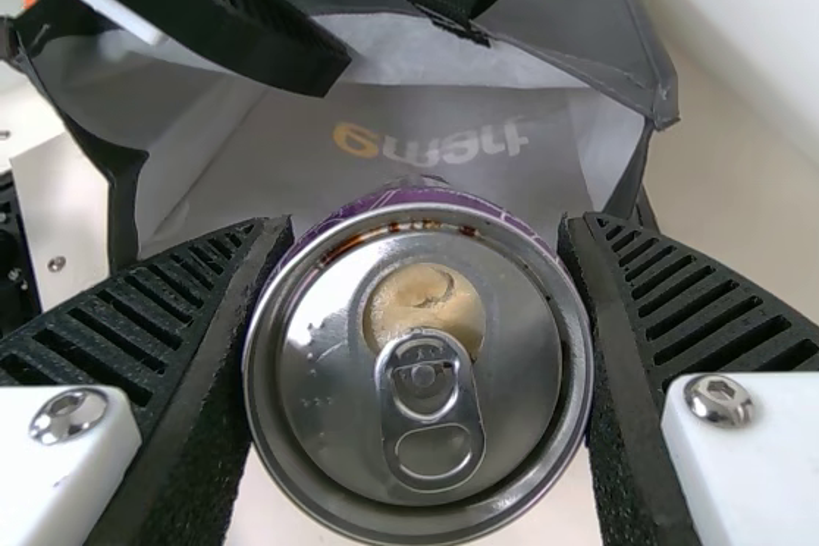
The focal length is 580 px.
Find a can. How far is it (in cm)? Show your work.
Position in the image: (419, 366)
Opposite edges: (273, 273), (564, 467)
Apparent span = sqrt((564 - 273)^2 + (467 - 273)^2) = 350 px
Actual span ≈ 5.5 cm
Distance from the camera = focal length * actual span / apparent span = 580 * 5.5 / 350 = 9.1 cm
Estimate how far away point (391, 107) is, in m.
0.47
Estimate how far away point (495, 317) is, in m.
0.09
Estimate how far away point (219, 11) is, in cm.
20.3
